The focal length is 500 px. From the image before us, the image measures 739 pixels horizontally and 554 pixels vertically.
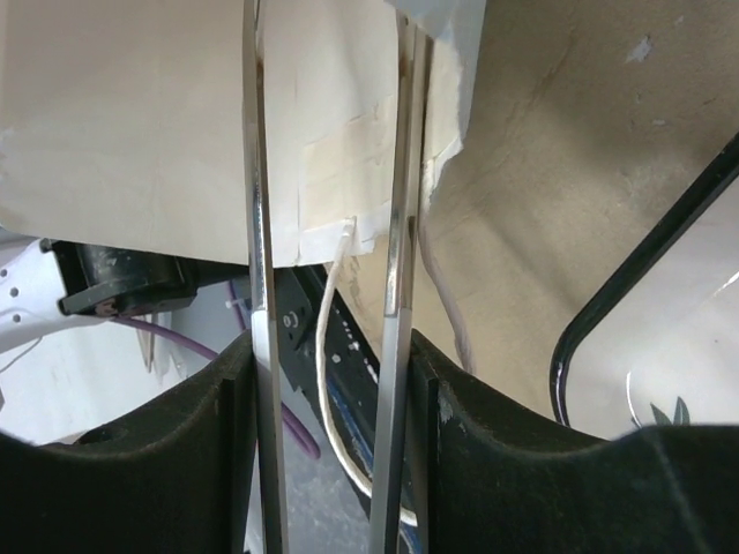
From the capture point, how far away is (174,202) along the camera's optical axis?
184mm

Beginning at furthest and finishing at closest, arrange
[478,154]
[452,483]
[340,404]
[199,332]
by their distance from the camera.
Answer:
[199,332], [340,404], [478,154], [452,483]

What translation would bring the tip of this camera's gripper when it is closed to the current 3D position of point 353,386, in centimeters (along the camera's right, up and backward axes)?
(0.0, -6.1, -20.9)

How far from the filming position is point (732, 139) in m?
0.133

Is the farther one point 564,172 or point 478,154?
point 478,154

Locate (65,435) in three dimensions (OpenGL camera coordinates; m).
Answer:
(-1.498, -0.782, -2.330)

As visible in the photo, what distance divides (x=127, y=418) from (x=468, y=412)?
56 millimetres

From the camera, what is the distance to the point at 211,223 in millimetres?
190

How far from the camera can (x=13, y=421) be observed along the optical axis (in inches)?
90.49

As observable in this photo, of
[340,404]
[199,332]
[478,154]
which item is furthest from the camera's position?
[199,332]

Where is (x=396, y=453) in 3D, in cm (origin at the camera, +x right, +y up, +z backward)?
(0.6, -4.1, -11.7)

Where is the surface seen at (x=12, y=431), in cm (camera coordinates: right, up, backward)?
(-174.8, -75.4, -229.3)

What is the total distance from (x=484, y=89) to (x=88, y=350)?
2.691 m

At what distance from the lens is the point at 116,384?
2.403 meters

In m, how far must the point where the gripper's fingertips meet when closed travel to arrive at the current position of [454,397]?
0.063

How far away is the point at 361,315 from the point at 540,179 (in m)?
0.166

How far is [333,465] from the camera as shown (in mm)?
411

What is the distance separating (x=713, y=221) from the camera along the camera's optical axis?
15.1 cm

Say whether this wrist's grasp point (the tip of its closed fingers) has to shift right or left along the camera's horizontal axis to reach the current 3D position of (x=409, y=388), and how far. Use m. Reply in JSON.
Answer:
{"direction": "right", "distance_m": 0.021}

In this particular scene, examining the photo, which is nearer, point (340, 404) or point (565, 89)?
point (565, 89)

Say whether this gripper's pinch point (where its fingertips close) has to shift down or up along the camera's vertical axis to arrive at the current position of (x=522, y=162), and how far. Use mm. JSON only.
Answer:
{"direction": "up", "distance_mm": 64}

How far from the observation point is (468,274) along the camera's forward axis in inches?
9.59

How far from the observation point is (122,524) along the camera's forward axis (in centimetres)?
5.3

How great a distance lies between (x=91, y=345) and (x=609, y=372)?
2.710m

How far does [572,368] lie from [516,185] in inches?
2.98

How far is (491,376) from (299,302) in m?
0.173

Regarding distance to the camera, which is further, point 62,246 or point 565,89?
point 62,246
